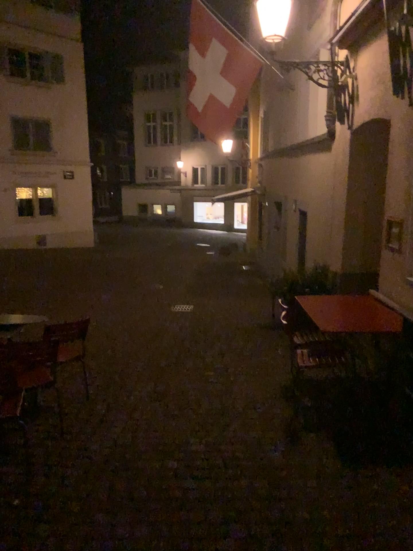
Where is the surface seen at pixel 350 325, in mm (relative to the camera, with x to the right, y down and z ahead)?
(1217, 466, 3840)

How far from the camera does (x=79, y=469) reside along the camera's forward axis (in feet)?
9.42

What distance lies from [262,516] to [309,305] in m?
2.34

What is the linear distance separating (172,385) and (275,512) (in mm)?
2028

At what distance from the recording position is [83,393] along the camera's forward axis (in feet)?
13.5

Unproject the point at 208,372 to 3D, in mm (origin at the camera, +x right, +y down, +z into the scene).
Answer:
(31, 1043, 4637)

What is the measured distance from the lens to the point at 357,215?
4891 mm

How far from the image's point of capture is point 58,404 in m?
3.84

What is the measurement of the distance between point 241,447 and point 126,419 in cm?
98

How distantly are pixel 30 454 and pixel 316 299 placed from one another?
2.87 meters

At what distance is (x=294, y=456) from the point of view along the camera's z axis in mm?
2963

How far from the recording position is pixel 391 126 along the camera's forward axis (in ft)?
14.3

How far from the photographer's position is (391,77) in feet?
12.9

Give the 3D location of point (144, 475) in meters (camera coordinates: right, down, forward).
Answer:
(-0.37, 1.26, 2.79)

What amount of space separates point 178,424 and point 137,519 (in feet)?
3.69

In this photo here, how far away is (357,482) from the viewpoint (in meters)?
2.66

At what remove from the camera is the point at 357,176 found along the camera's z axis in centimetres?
483
